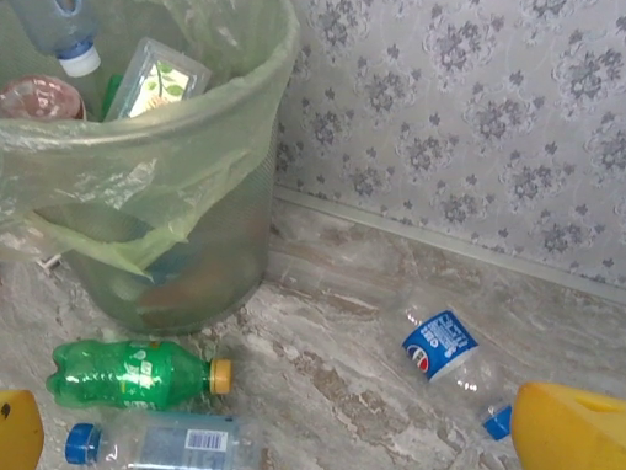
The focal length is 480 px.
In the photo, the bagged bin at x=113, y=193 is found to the left of the gripper.
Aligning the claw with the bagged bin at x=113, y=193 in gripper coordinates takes 0.093 metres to the left and 0.030 metres down.
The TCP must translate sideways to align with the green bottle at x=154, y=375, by 0.102 metres to the left.
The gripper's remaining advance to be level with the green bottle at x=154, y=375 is 0.251 metres.
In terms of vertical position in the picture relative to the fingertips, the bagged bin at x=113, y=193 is further up.
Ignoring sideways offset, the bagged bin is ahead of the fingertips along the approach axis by 0.194 metres.
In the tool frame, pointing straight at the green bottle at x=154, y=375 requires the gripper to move down.
